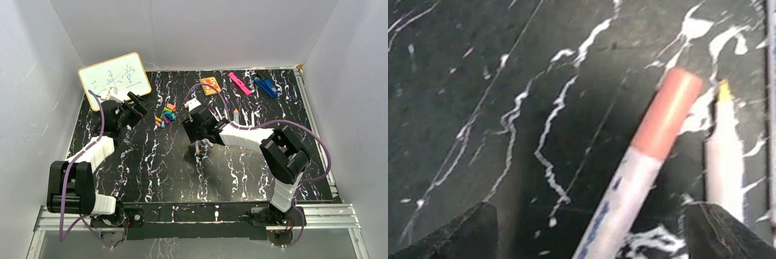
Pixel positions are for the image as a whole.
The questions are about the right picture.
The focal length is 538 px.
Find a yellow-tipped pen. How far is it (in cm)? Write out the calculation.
Position in the image: (726, 154)
Edges: (705, 150), (742, 150)
Size in the image = 742 - 705 = 37 px
Physical size ≈ 1.2 cm
Distance = focal length × physical size / size in the image = 538 × 1.2 / 37 = 17.4 cm
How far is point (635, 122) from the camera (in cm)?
18.6
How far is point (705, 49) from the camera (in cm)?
18.3
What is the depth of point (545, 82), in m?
0.185
